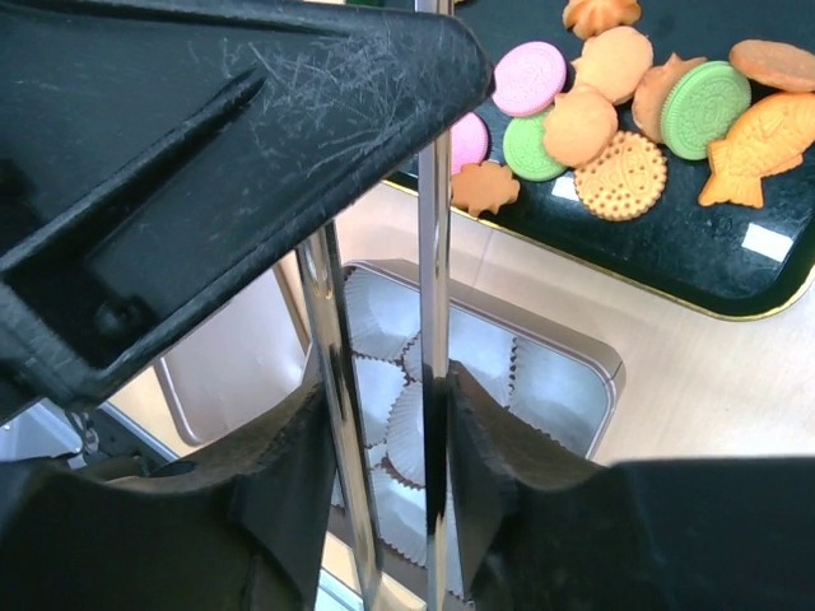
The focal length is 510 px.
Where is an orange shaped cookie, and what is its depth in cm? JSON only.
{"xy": [765, 143], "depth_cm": 23.3}
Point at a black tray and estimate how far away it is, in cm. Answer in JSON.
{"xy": [683, 251], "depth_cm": 27.1}
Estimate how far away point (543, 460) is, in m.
0.077
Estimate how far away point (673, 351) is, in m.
0.280
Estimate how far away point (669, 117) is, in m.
0.240
